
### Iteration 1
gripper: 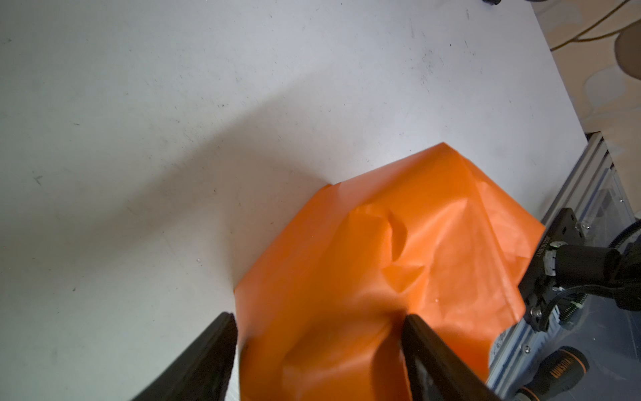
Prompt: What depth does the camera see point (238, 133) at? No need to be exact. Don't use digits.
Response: twenty centimetres

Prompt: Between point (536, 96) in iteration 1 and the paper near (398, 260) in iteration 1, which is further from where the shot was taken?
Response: point (536, 96) in iteration 1

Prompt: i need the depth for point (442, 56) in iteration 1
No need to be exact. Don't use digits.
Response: thirty centimetres


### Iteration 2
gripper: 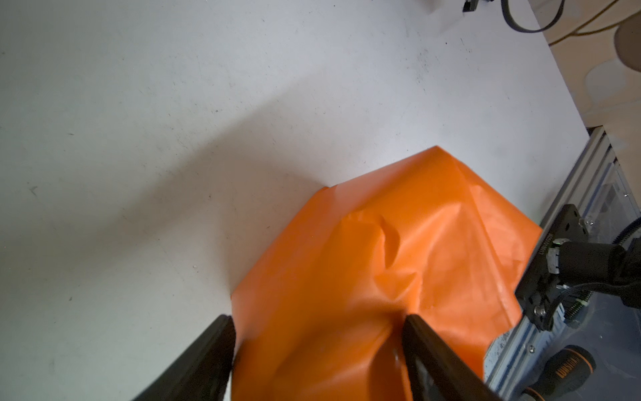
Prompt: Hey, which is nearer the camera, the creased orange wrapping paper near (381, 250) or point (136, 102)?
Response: the creased orange wrapping paper near (381, 250)

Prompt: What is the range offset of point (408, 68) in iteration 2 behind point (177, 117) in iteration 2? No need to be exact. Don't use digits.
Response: nine centimetres

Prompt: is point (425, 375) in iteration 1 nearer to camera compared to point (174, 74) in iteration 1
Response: yep

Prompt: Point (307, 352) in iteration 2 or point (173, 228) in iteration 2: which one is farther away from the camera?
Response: point (173, 228) in iteration 2

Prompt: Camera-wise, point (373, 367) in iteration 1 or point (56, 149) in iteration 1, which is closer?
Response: point (373, 367) in iteration 1

